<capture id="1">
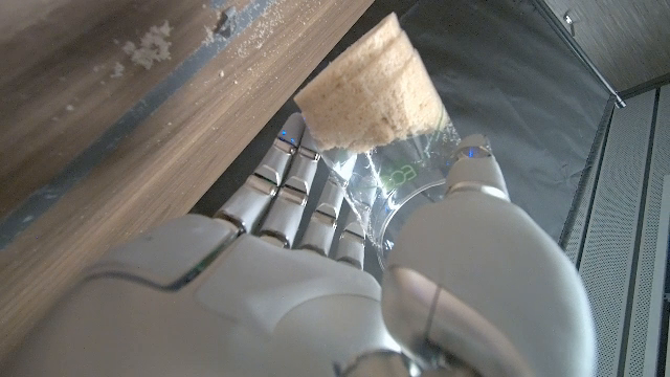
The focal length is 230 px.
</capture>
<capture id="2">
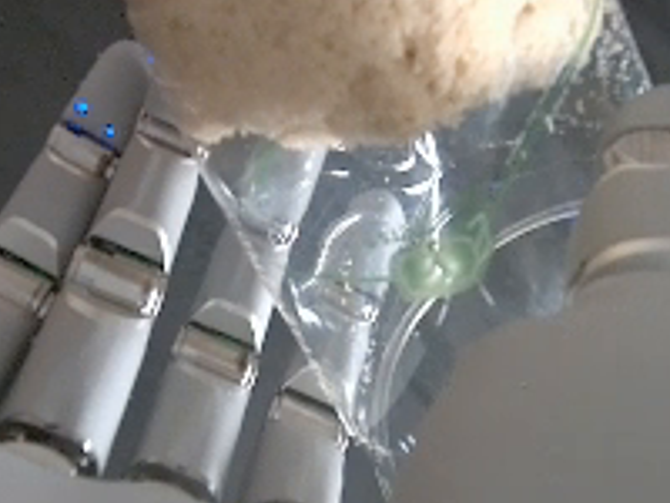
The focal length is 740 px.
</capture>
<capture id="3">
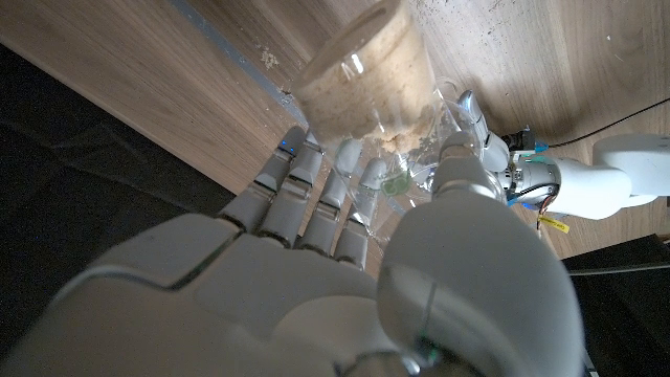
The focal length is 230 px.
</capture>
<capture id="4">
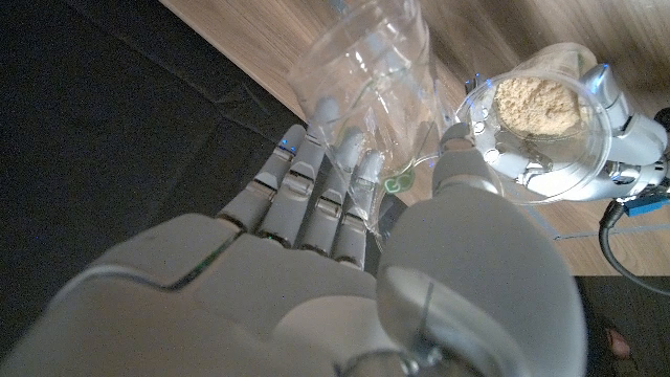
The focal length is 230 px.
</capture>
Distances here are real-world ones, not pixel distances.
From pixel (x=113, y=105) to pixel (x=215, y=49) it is 22.6 centimetres.
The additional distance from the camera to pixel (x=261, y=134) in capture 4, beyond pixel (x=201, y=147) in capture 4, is 7.2 centimetres.
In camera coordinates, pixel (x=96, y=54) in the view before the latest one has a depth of 36.1 centimetres.
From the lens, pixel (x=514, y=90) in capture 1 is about 70.2 centimetres away.
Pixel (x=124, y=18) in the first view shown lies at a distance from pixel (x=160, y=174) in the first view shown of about 15.4 centimetres.
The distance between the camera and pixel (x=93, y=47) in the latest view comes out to 42.3 centimetres.
